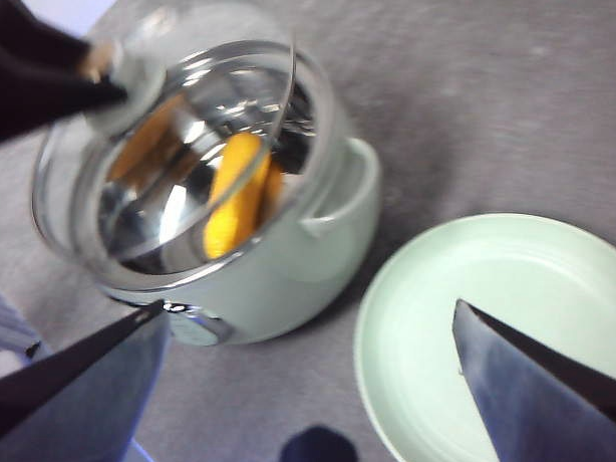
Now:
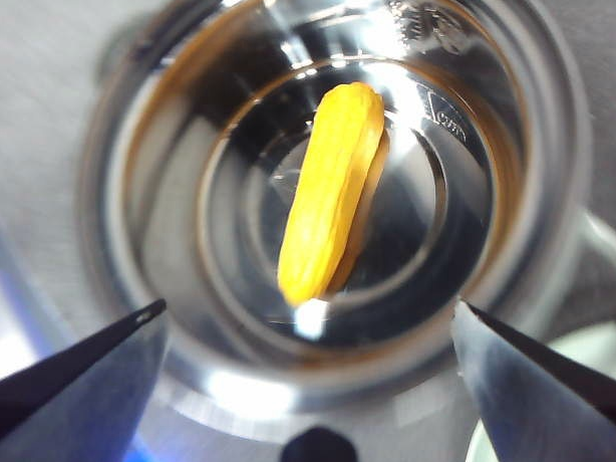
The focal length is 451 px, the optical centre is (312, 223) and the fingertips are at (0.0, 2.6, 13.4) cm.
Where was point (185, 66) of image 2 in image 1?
[143, 137]
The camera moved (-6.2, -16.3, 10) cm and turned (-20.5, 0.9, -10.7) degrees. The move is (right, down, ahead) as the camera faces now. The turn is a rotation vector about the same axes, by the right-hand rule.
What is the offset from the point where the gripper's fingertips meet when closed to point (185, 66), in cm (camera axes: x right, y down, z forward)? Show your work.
Same point in image 1: (143, 137)
Lens distortion: small
With the camera's turn undone = (143, 137) rotated by (20.5, -0.9, 10.7) degrees = (145, -90)
Parallax in y = -90 - 66 = -156 px
Pixels from centre = -90 - 223 = -313 px
Depth = (focal length * move down - pixels from centre * move ahead) / parallax = (451 * (-16.3) - (-313) * 10) / (-156) = (-7351.3 - (-3130)) / (-156) = -4221.3 / (-156) = 27.1 cm
Right of the camera = (x - centre x) * depth / focal length = (185 - 312) * 27.1 / 451 = -7.6 cm
Down from the camera = (y - centre y) * depth / focal length = (66 - 223) * 27.1 / 451 = -9.4 cm
Offset = (right, down, depth) - fingertips = (-7.6, -9.4, 27.1) - (0.0, 2.6, 13.4) = (-7.6, -12.0, 13.7) cm
If I closed now, would that point be between the fingertips? no
